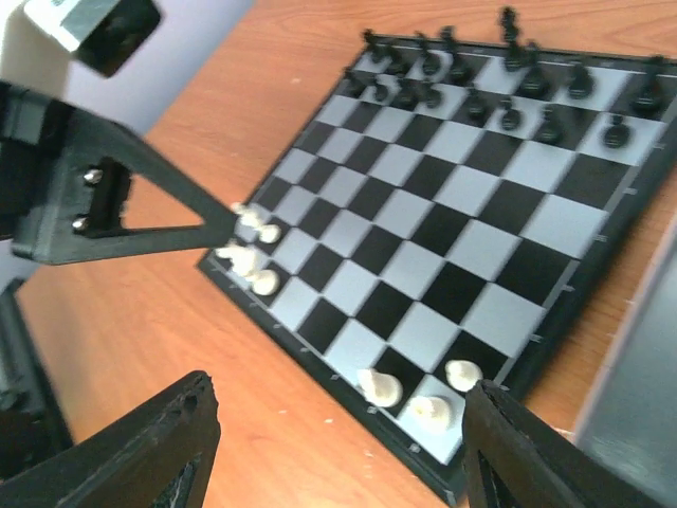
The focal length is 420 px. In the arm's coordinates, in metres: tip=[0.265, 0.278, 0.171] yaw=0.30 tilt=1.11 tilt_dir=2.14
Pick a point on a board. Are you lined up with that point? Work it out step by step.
Board: pixel (447, 237)
Where the gripper would land if it went straight down: (481, 454)
Error right in the image ≈ 0.001 m
Error up in the image ≈ 0.125 m
Image right, in the arm's axes = (cos(yaw), sin(yaw)) = (cos(0.30), sin(0.30)) = (0.955, 0.296)
Image up, in the arm's axes = (-sin(yaw), cos(yaw)) = (-0.296, 0.955)
Move = error right · image right + error up · image up = 0.001 · (0.955, 0.296) + 0.125 · (-0.296, 0.955) = (-0.036, 0.120) m
Goal = tip + move = (0.265, 0.278) + (-0.036, 0.120) = (0.229, 0.398) m
Length of the move = √((-0.036)² + 0.120²) = 0.125 m
Lined up (within 0.02 m)? 0.125 ≥ 0.02, so no
